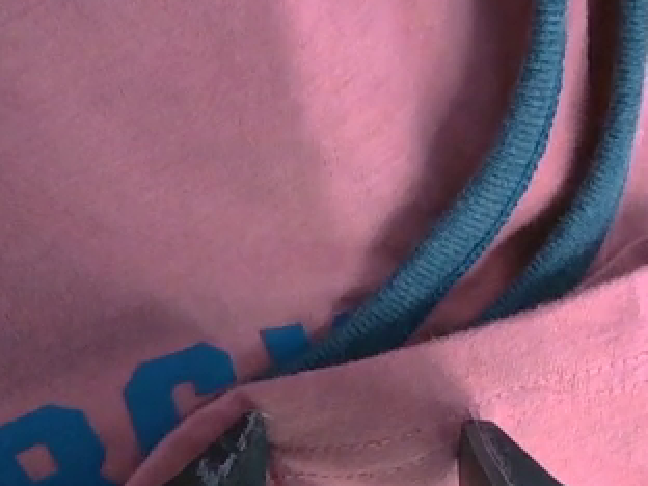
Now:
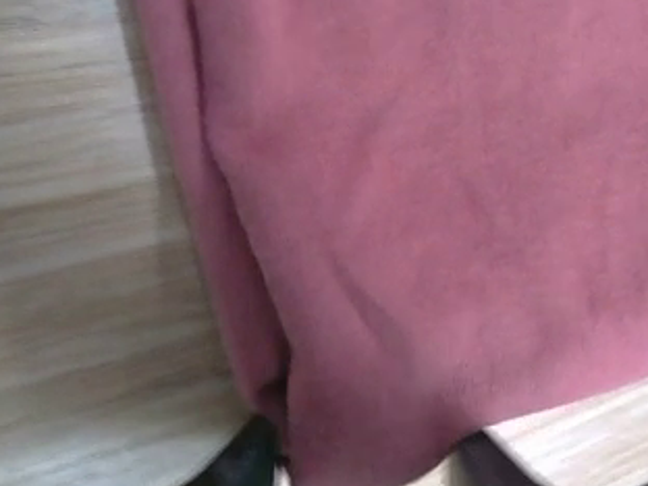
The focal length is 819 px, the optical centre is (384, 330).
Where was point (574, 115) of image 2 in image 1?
out of view
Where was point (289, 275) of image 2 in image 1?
out of view
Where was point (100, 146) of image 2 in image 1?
out of view
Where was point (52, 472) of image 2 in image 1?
out of view
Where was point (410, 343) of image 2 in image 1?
out of view
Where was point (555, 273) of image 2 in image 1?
out of view
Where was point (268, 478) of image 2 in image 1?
on the gripper
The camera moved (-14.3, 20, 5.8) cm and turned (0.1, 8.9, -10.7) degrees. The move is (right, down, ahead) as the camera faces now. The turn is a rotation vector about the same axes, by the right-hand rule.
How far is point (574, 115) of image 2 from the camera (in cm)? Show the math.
Same point in image 1: out of view, so can't triangulate
Depth ~ 13.4 cm
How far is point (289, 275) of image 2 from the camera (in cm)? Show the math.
Same point in image 1: out of view, so can't triangulate
Depth ~ 12.2 cm
